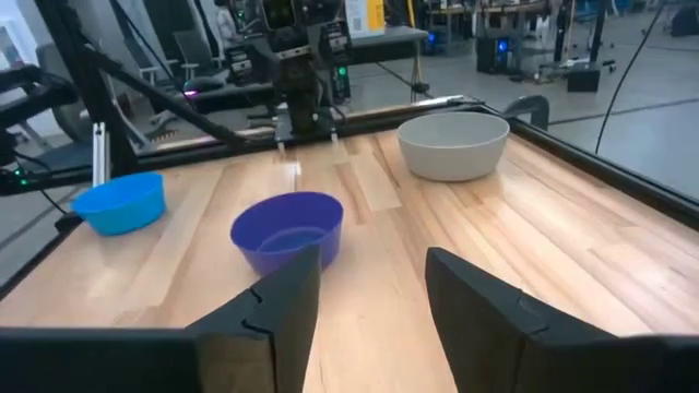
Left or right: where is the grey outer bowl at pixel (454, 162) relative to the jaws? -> Right
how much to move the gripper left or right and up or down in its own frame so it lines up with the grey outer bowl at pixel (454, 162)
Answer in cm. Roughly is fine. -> 13 cm right / 6 cm down
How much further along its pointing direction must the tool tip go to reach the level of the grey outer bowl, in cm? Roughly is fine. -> 35 cm
